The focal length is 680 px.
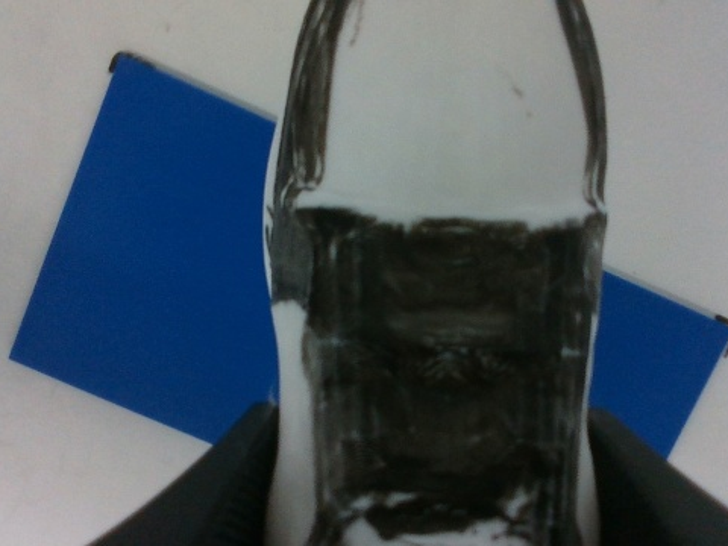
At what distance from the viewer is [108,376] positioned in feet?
0.70

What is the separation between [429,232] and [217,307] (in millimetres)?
135

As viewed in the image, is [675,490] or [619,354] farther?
[619,354]

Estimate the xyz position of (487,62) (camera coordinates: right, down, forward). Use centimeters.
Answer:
(1.6, -2.7, 8.7)

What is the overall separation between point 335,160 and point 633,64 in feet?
0.47

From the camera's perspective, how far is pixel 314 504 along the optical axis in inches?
3.37

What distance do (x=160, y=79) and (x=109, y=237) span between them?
0.05m

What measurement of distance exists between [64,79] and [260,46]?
0.06m

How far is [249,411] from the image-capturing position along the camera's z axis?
0.11 metres

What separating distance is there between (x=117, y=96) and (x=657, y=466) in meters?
0.17

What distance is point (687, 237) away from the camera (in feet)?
0.66

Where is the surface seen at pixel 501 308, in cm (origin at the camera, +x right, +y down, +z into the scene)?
(1.7, 0.4, 8.6)

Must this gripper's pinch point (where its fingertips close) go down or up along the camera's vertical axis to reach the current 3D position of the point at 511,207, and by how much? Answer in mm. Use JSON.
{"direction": "up", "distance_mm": 40}

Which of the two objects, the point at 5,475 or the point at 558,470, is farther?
the point at 5,475

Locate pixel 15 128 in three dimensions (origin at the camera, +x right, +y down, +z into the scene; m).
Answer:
(-0.101, -0.042, 0.205)

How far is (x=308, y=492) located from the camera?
3.46 inches

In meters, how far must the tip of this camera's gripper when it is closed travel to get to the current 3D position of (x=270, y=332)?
0.10

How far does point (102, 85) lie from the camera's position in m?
0.20

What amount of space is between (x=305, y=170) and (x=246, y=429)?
4.1 centimetres

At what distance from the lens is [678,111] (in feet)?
0.64

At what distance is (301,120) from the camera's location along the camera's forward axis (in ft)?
0.30

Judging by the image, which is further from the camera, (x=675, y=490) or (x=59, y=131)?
(x=59, y=131)

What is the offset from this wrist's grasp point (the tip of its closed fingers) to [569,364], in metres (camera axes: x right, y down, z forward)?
(0.053, -0.003, 0.093)

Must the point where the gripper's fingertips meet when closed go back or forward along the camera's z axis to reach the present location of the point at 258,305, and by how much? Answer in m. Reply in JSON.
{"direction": "forward", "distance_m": 0.090}

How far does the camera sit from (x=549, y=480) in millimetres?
86
